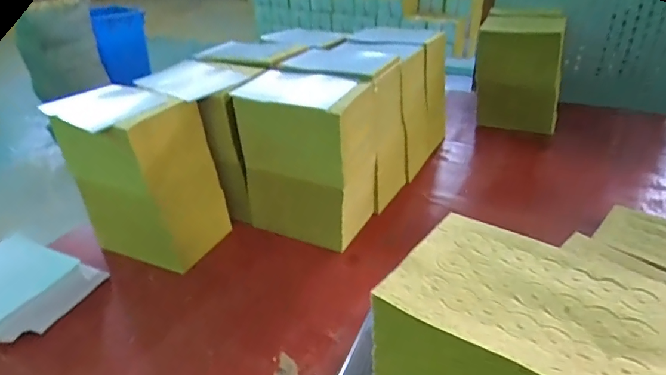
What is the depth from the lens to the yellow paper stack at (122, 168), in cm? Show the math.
Edges: (104, 86), (186, 272)
Physical size parallel to the image plane ≈ 28.9 cm
Apparent size = √((186 - 104)² + (272 - 86)²) = 203 px
Focal length ≈ 460 px
Distance = focal length × physical size / apparent size = 460 × 28.9 / 203 = 65.5 cm
